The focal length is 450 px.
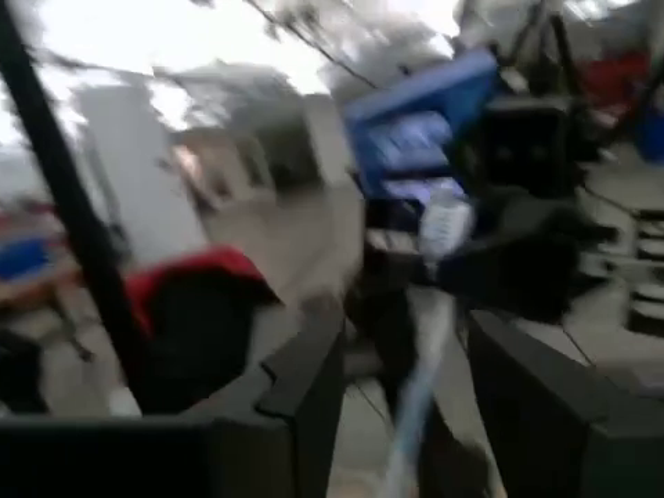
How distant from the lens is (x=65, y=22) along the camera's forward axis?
392.8cm

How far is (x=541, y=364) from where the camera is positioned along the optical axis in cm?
7.2

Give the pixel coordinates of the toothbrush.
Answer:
(429, 363)

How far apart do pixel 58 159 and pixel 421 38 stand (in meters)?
5.428

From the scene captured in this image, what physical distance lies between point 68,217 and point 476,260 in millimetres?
535

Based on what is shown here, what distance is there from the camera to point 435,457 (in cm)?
56.4

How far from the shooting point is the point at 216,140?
5.596 meters

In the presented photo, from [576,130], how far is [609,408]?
21.2 cm

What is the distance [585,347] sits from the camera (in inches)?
95.21

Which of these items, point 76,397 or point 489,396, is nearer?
point 489,396

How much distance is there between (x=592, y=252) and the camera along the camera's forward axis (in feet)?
0.673

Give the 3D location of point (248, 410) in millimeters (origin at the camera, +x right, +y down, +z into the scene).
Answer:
(-11, 22, 62)

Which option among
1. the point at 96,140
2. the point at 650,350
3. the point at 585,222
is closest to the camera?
the point at 585,222

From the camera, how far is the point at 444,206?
0.236 m

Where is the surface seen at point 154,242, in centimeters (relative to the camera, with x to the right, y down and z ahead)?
(-167.4, -5.9, 437.6)

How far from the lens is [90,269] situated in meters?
0.579

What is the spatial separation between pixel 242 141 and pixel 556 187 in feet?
18.804

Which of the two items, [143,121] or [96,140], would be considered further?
[143,121]
